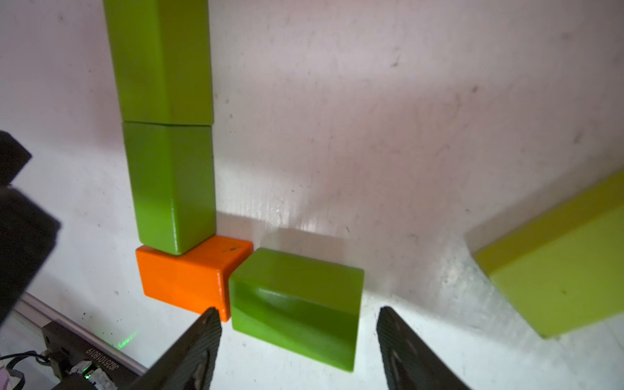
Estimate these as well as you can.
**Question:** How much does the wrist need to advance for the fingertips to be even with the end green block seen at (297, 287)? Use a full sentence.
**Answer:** Along where the gripper points, the separation between its tips and the end green block seen at (297, 287) is 0.9 cm.

